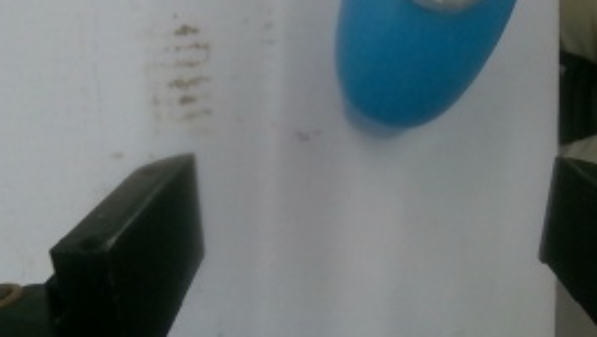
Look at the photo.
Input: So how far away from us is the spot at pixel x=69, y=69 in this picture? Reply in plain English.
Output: In camera coordinates, the spot at pixel x=69, y=69 has a depth of 32.7 cm.
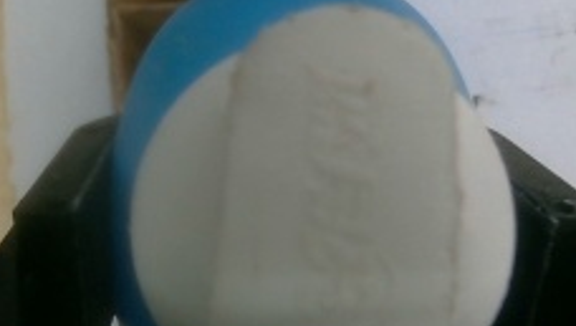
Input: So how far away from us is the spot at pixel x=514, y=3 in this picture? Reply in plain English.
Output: In camera coordinates, the spot at pixel x=514, y=3 has a depth of 35.1 cm.
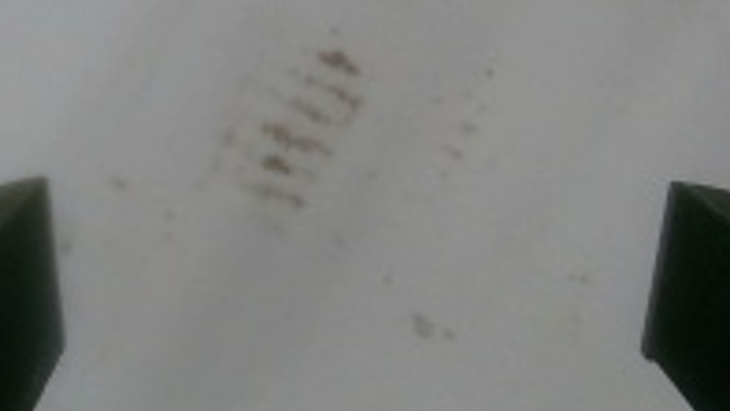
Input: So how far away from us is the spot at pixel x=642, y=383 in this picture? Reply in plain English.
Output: In camera coordinates, the spot at pixel x=642, y=383 has a depth of 29.7 cm.
